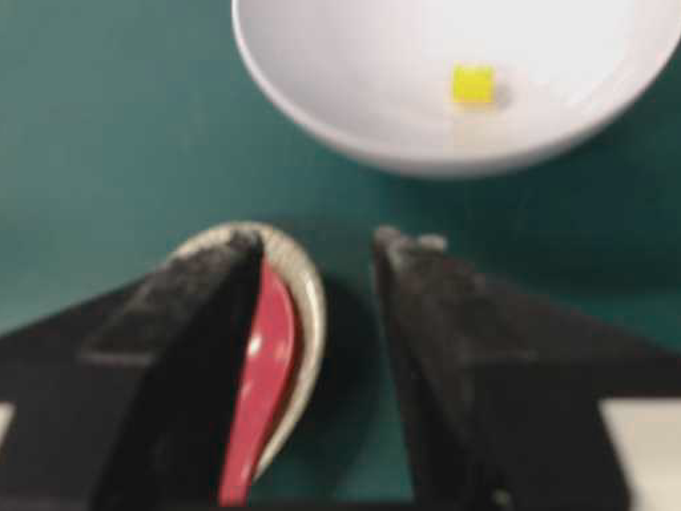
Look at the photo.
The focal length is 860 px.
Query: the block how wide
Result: 1.6 centimeters
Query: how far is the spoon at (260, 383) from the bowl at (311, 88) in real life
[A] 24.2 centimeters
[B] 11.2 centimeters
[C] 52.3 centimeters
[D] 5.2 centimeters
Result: B
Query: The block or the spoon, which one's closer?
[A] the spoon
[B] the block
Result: A
